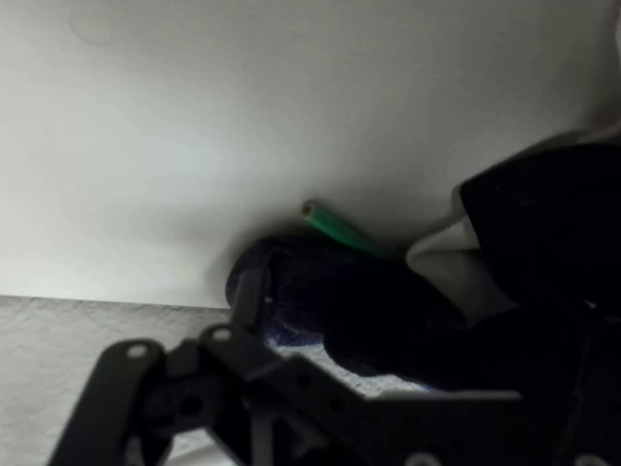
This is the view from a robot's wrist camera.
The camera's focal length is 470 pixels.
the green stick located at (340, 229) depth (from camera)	0.19 meters.
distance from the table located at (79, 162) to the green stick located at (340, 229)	0.10 meters.
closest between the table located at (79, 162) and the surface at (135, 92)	The surface at (135, 92).
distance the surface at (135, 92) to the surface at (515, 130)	0.12 meters.
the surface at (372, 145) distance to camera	0.16 meters.
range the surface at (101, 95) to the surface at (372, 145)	0.09 meters.
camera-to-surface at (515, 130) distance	0.16 meters.
